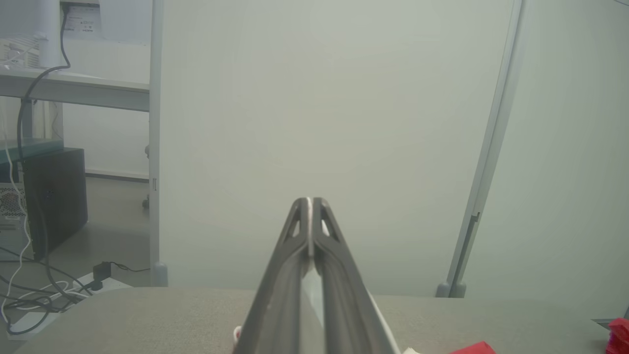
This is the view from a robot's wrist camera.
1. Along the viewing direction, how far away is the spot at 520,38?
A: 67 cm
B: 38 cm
A
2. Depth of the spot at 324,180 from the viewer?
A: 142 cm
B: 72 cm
B
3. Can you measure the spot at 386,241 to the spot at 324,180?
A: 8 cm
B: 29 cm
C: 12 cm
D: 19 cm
B
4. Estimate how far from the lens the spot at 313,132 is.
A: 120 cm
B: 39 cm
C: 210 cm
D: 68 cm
D
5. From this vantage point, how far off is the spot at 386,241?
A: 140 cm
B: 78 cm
B
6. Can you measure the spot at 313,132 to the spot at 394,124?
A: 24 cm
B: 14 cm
A
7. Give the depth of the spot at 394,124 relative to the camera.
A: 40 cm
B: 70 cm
B
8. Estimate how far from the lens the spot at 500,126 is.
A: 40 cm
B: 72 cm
B
